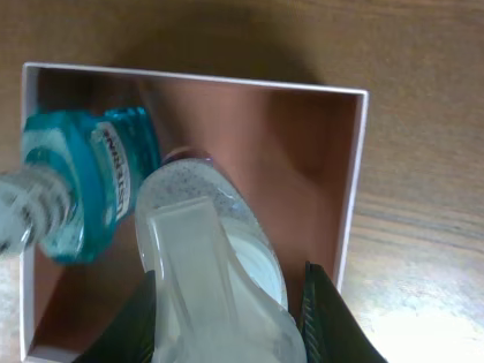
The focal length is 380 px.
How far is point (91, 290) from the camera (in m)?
0.32
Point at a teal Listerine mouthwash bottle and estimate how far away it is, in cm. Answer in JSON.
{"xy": [55, 203], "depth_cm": 15.3}
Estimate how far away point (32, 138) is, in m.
0.17
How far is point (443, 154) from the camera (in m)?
0.28
